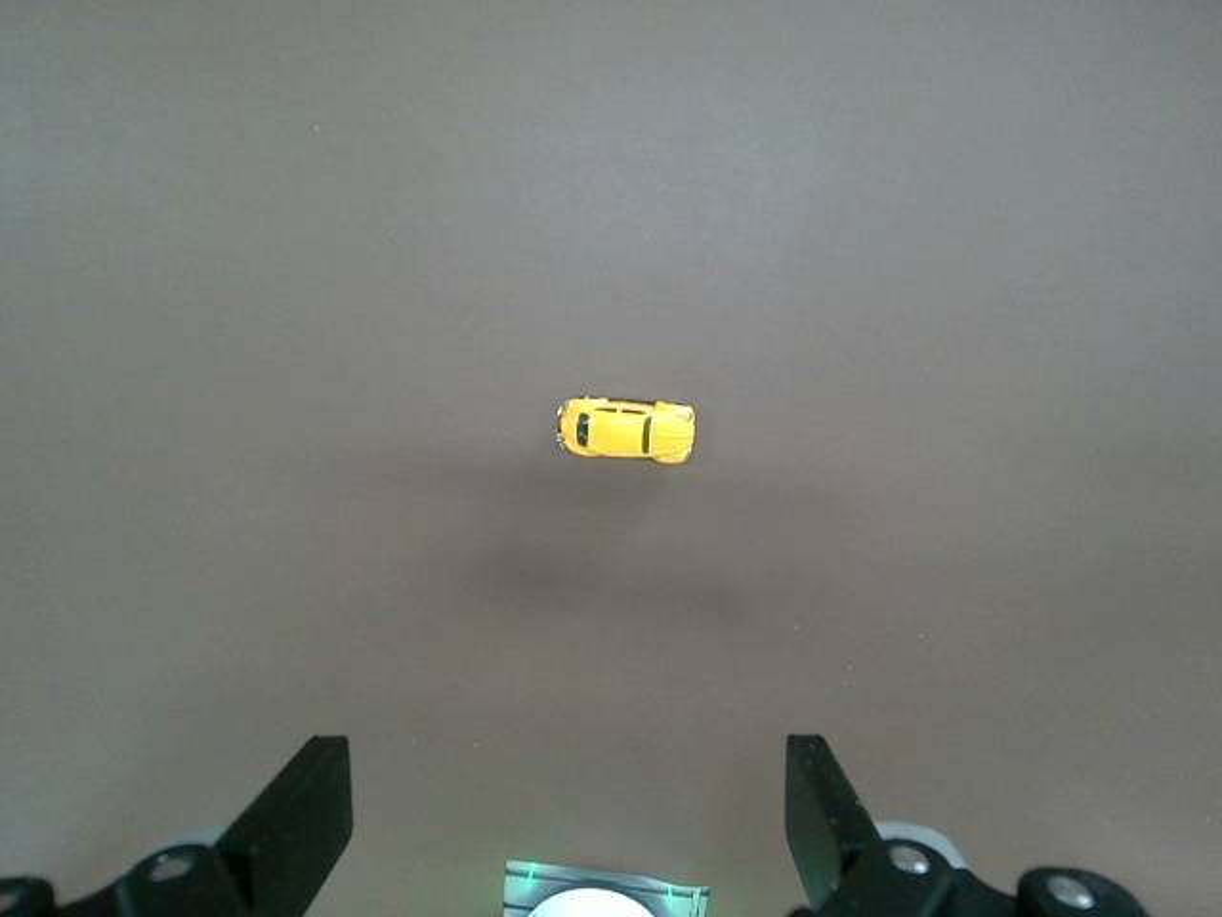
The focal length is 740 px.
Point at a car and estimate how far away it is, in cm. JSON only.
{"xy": [627, 430], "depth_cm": 57.1}
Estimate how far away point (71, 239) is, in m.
0.592
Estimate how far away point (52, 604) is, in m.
0.664
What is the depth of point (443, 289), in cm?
58.7
